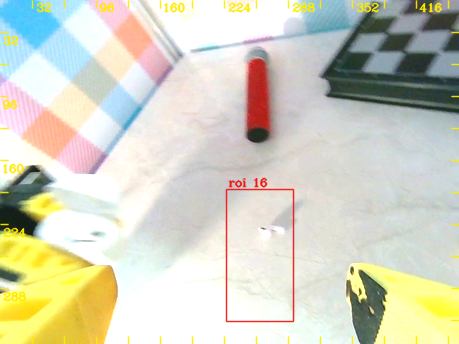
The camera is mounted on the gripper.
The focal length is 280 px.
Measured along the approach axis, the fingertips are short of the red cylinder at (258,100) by 425 mm.
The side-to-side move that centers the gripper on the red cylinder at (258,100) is 52 mm right.
